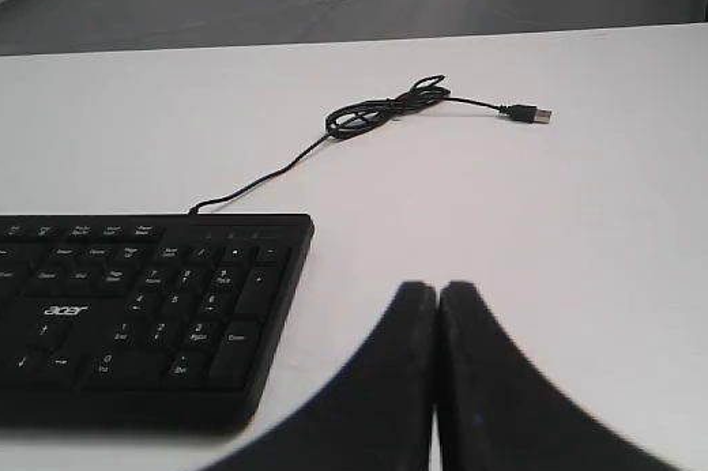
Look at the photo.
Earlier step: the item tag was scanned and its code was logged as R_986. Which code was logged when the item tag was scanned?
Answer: The logged code was R_986.
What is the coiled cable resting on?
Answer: The coiled cable is resting on a white surface.
How far away along the pointing direction is the keyboard at 131,306 from the gripper fingertips? Measure in cm. A rough figure will do.
Answer: about 18 centimetres
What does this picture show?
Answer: It shows a black Acer keyboard with its USB cable on a white surface, with dark gripper fingers in the foreground.
I need to line up with the keyboard at 131,306. How far sideways? Measure in cm. A rough figure will do.
Answer: 14 centimetres to the left
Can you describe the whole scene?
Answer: A black keyboard lies at the left on a white surface, partly cut off by the edge of the picture. Its cable runs away from the back, is bundled into a loose coil and ends in a USB plug. Two dark gripper fingers reach in from the bottom, and a grey area is visible beyond the far edge of the surface.
